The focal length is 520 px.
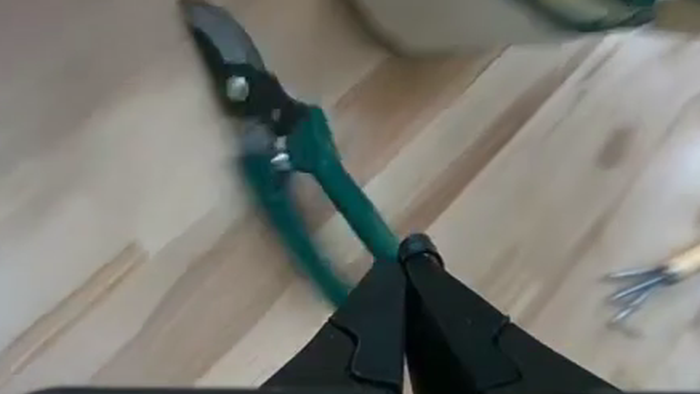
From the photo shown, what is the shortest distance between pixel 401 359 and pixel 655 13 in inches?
7.55

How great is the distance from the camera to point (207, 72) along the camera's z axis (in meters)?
0.24

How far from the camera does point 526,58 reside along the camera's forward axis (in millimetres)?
324

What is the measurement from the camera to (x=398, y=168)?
0.28 m

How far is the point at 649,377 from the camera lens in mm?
379

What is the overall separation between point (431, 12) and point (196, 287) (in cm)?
16.3

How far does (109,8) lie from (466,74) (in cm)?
19.1

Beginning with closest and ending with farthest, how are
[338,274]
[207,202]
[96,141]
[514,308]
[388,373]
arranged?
[388,373] < [96,141] < [207,202] < [338,274] < [514,308]

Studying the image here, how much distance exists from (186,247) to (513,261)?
0.20 m

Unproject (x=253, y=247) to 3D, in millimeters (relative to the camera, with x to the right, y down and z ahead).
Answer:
(-46, 24, 248)

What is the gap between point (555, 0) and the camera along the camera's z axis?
7.29 inches

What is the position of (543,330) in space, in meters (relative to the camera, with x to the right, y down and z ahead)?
(0.124, 0.086, 0.332)

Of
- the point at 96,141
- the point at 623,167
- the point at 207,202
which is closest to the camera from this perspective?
the point at 96,141

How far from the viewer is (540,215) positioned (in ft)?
1.08

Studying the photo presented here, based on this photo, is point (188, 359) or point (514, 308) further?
point (514, 308)

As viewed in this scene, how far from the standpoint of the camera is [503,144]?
31.6 centimetres

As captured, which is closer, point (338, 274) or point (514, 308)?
point (338, 274)

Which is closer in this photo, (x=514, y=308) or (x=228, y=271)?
(x=228, y=271)

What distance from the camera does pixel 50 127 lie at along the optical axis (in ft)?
0.69

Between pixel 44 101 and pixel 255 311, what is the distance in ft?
0.42

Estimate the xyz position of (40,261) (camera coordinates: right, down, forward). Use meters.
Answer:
(-0.126, 0.026, 0.210)

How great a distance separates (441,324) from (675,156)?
15.66 inches

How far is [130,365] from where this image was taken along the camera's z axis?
22.5 centimetres
